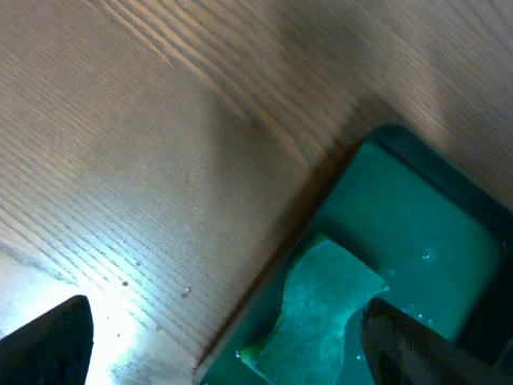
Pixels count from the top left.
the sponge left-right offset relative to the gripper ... right by 80 mm
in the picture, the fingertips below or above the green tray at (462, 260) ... below
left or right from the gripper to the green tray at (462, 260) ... right
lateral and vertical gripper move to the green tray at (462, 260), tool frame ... right by 207 mm and down by 114 mm
